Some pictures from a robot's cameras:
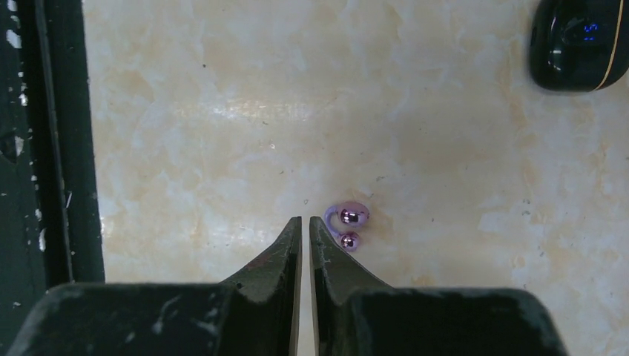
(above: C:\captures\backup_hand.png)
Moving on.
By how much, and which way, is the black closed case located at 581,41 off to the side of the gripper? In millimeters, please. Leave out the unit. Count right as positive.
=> 131
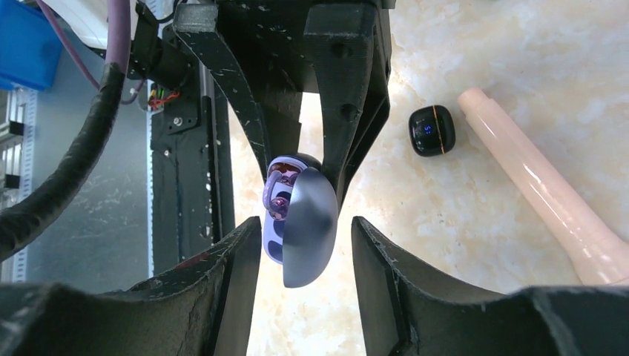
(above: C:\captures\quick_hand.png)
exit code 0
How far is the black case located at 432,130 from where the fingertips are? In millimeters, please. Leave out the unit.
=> 231
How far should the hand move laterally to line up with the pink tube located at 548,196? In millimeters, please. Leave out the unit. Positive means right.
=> 207
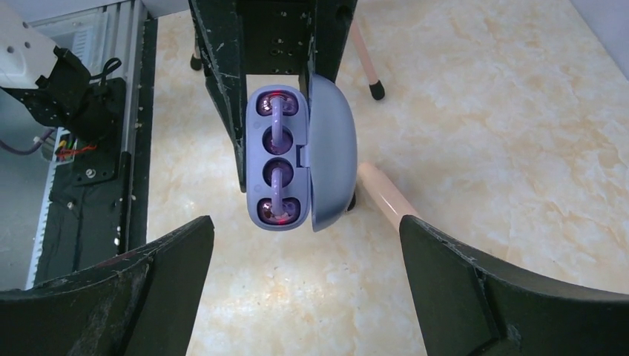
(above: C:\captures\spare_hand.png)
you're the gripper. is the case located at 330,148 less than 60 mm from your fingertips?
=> Yes
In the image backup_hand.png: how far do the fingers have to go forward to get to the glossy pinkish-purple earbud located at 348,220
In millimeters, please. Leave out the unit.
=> 24
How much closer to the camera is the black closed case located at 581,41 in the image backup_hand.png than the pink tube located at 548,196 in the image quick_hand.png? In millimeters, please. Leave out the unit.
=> 125
